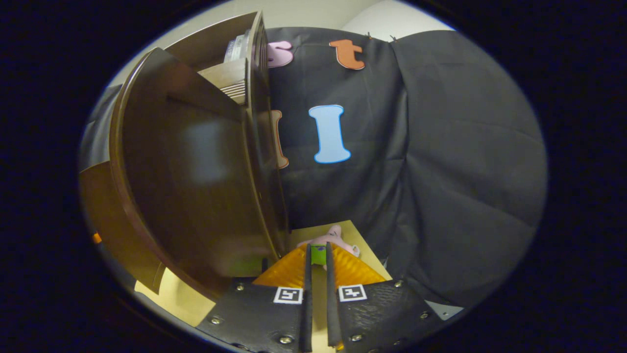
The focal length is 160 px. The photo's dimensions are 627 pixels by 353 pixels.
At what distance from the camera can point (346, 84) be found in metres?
0.610

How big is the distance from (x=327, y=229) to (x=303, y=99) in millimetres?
701

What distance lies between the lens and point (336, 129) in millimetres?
657

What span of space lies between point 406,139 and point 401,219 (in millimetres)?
572

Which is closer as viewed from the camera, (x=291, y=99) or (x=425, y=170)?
(x=291, y=99)

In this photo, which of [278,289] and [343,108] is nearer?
[278,289]

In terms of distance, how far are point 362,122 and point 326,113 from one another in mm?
180

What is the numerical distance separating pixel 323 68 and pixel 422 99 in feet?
1.697

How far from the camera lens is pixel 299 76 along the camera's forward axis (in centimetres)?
55.7

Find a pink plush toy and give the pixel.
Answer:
[338, 235]

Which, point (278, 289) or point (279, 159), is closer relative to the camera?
point (278, 289)

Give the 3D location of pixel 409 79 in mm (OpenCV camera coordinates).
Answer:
(511, -614, 553)

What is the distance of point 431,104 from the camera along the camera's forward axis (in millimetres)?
508

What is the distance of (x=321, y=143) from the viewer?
26.07 inches

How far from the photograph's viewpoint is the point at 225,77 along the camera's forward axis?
0.696 feet

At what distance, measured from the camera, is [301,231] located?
29.32 inches

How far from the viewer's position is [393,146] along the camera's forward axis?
2.411ft

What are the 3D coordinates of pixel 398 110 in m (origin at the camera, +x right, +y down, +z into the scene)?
(0.452, -0.428, 0.673)
